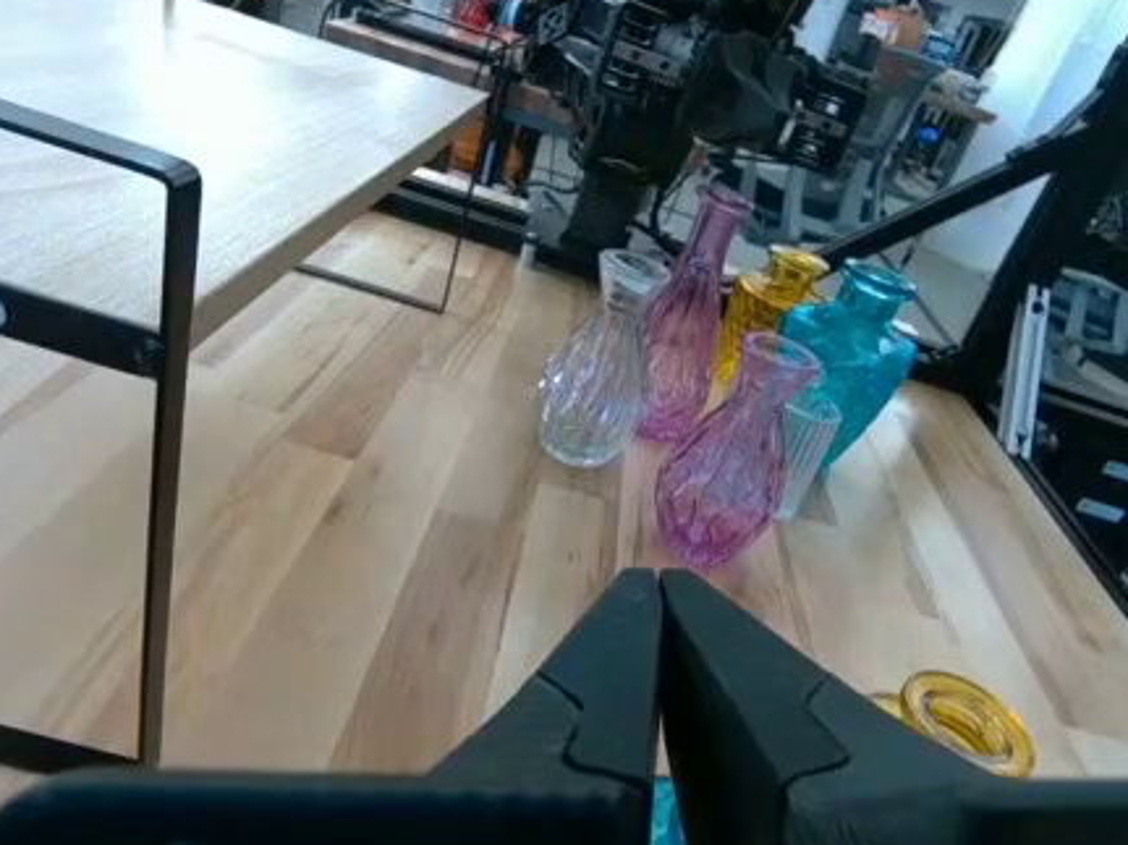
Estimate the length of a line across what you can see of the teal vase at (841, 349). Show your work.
Actual size ≈ 7.8 cm
Endpoints: (798, 306), (889, 397)
Size in the image = √((889 − 798)² + (397 − 306)²) = 129 px
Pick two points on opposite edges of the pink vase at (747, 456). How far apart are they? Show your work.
Actual size ≈ 4.6 cm
Endpoints: (700, 426), (781, 479)
Size in the image = √((781 − 700)² + (479 − 426)²) = 97 px
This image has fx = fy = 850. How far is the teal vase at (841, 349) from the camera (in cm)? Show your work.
Depth = focal length × actual size ÷ size in the image = 850 × 7.8 ÷ 129 = 51.4 cm
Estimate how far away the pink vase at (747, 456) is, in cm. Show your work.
Depth = focal length × actual size ÷ size in the image = 850 × 4.6 ÷ 97 = 40.3 cm
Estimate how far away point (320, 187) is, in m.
0.28
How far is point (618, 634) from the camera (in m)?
0.08
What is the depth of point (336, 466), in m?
0.40
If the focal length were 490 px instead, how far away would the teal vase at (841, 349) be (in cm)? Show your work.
Depth = focal length × actual size ÷ size in the image = 490 × 7.8 ÷ 129 = 29.6 cm
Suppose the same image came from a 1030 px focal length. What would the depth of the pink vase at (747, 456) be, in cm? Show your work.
Depth = focal length × actual size ÷ size in the image = 1030 × 4.6 ÷ 97 = 48.8 cm
